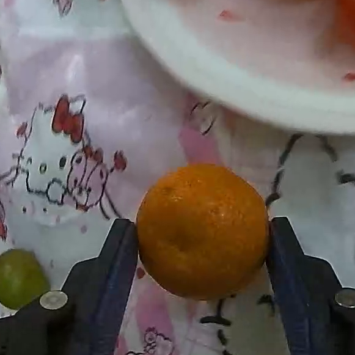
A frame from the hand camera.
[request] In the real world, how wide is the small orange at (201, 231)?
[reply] 4.0 cm
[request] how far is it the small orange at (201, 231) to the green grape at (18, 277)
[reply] 10.6 cm
